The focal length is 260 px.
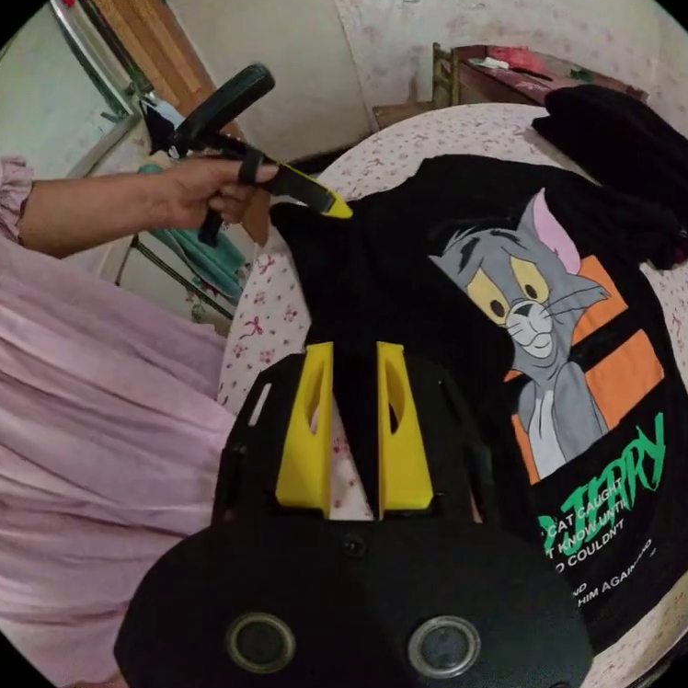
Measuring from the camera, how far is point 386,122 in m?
1.161

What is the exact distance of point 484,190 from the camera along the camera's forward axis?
0.961 feet

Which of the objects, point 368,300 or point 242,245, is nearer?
point 368,300

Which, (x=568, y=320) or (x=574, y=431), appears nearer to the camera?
(x=574, y=431)

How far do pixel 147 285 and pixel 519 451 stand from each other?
762mm

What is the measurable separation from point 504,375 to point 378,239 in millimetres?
213

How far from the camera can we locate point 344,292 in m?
0.283

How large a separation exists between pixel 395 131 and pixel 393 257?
354 millimetres

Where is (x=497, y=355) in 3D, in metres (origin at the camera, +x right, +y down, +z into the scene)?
(0.145, 0.011, 0.217)

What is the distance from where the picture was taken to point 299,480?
0.208 feet

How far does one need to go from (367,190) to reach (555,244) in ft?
0.906

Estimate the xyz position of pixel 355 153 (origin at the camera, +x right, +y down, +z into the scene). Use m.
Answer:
(0.020, -0.354, 0.401)

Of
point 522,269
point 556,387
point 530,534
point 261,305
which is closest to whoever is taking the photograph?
point 530,534

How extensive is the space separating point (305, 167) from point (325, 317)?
1.955 meters

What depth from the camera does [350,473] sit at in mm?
220

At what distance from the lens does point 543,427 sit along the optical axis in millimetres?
187

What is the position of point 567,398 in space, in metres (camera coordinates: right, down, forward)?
(0.217, 0.053, 0.188)

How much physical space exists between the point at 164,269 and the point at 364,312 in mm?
606

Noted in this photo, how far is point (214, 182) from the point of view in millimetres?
209

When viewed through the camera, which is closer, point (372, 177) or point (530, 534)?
point (530, 534)

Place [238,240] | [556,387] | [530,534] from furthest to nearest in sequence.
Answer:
[238,240]
[556,387]
[530,534]

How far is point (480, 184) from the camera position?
0.298 meters

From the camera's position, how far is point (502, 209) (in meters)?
0.278
